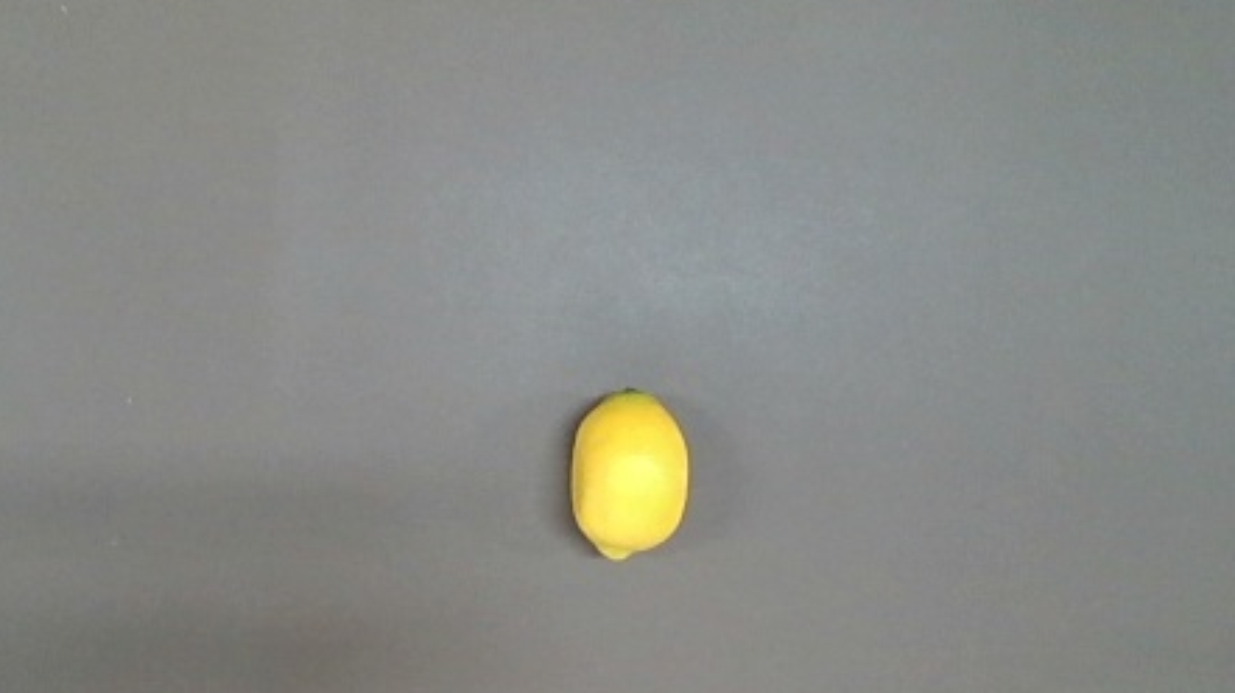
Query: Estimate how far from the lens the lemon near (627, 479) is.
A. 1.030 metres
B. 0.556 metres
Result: B. 0.556 metres
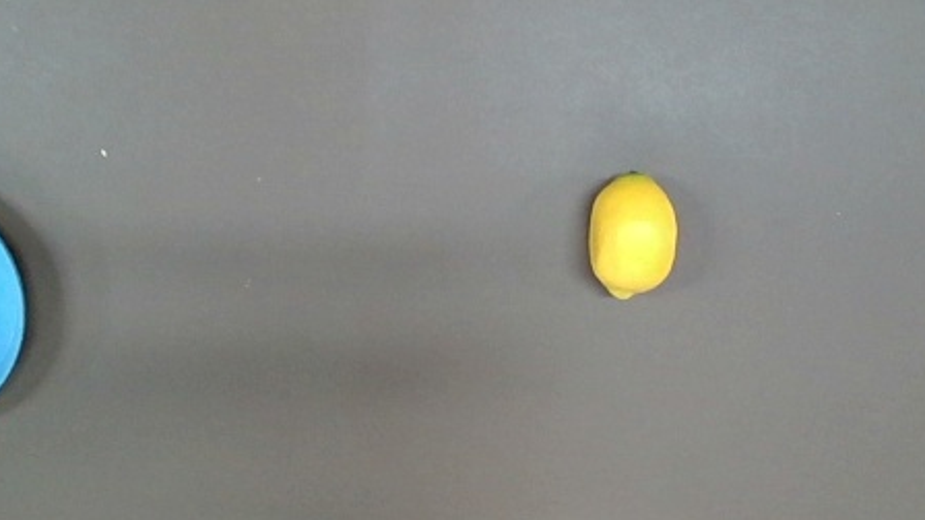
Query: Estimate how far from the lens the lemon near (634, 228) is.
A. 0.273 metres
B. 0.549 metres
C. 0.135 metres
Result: B. 0.549 metres
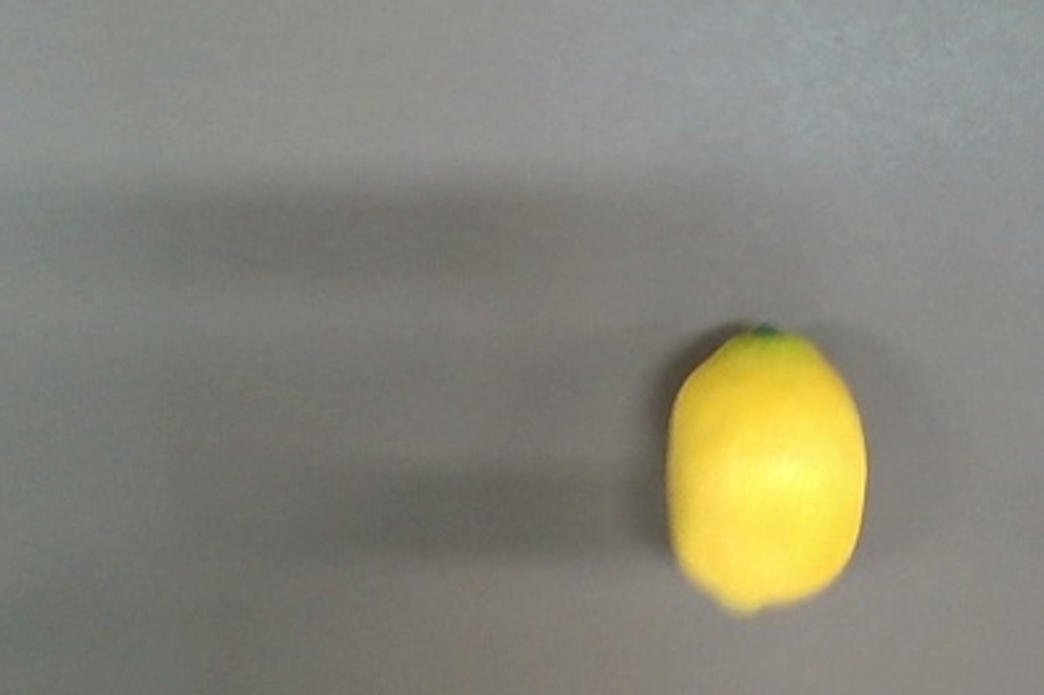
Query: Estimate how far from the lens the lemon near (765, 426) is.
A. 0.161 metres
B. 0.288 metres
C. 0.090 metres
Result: B. 0.288 metres
